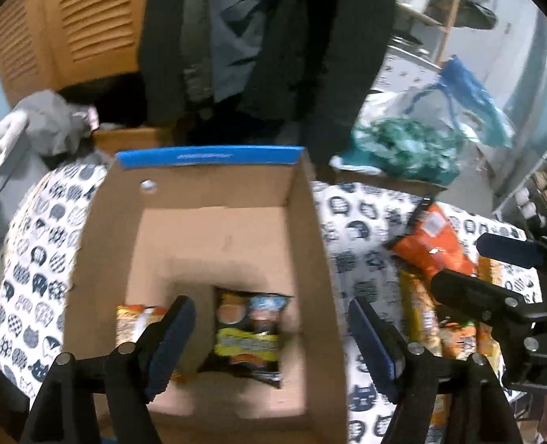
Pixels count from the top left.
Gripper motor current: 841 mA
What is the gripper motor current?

841 mA

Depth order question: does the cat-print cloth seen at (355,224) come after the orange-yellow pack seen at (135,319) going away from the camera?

yes

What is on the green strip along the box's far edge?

The strip is blue, not green

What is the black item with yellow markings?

It looks like a packaged snack.

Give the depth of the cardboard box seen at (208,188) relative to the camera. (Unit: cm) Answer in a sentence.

From the lens, the cardboard box seen at (208,188) is about 30.7 cm away.

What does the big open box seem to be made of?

Brown cardboard

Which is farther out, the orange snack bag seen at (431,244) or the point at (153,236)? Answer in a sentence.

Between the orange snack bag seen at (431,244) and the point at (153,236), the one lying at greater depth is the point at (153,236).

